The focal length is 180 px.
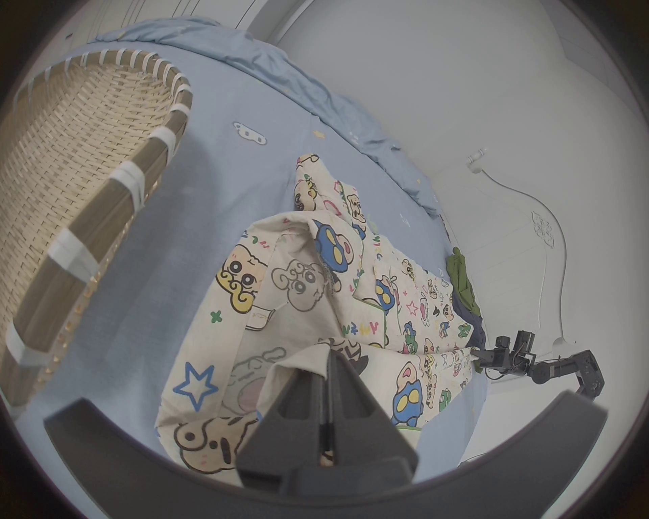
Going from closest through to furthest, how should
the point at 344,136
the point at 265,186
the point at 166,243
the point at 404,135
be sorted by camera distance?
the point at 166,243
the point at 265,186
the point at 344,136
the point at 404,135

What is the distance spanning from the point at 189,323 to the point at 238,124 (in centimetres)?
24.1

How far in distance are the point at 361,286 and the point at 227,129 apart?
24.3 cm

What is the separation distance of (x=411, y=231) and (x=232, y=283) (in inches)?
18.30

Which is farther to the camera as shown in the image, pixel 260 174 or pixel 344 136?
pixel 344 136

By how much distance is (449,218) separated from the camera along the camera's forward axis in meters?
1.02

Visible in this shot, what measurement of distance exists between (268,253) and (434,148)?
1.81m

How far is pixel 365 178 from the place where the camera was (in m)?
0.38

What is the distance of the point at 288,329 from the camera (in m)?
0.12

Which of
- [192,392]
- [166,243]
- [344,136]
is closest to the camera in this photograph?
[192,392]

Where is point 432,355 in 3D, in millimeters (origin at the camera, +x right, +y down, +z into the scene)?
(164, 145, 219)

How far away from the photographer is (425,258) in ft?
1.42

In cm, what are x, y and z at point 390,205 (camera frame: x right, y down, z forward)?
(16.8, -13.5, 41.3)

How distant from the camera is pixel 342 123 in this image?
0.42m

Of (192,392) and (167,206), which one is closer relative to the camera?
(192,392)

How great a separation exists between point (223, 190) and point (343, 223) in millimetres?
116

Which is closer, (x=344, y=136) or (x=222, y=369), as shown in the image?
(x=222, y=369)

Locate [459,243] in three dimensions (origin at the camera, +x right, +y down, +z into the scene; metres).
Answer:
(0.852, -0.103, 0.926)

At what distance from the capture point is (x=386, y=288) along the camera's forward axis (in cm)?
21.3

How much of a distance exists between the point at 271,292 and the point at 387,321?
0.478 feet

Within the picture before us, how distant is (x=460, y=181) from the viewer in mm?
995

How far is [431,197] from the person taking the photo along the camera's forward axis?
73.0 centimetres

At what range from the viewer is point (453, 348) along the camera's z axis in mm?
321
